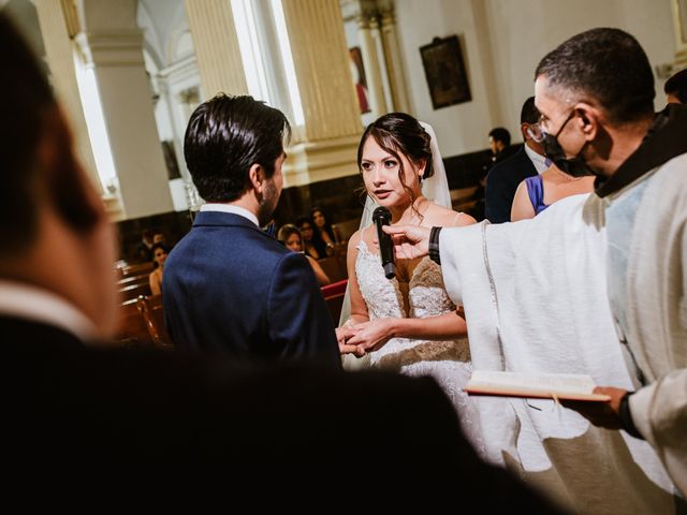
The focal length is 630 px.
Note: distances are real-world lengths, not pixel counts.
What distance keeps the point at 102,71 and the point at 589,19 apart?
28.4 feet

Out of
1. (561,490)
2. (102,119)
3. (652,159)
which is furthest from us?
(102,119)

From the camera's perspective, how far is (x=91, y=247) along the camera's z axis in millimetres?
656

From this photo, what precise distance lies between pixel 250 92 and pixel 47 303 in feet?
25.3

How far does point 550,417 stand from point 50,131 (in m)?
2.05

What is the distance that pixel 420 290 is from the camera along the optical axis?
2.79 m

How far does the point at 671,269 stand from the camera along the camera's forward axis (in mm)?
1668

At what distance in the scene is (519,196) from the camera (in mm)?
3311

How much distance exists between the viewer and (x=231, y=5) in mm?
7965

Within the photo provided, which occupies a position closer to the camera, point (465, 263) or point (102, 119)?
point (465, 263)

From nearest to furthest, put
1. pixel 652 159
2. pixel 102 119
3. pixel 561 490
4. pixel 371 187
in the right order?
pixel 652 159 < pixel 561 490 < pixel 371 187 < pixel 102 119

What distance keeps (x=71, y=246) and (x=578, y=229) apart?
1.76 meters

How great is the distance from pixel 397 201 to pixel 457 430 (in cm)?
228

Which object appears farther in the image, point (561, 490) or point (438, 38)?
point (438, 38)

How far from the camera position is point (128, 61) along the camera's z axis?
12.0 meters

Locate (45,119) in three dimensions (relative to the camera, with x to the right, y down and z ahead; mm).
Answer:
(-284, -132, 602)

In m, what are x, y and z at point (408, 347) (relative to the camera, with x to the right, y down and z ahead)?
(0.29, 0.40, 2.79)

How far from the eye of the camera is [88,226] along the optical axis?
25.7 inches

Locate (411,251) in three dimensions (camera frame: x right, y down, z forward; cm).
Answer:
(27, -2, 254)

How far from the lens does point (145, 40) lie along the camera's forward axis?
18.8 m

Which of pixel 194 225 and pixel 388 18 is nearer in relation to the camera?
pixel 194 225

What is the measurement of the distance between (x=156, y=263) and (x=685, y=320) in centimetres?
682

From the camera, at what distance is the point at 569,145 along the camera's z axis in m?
1.88
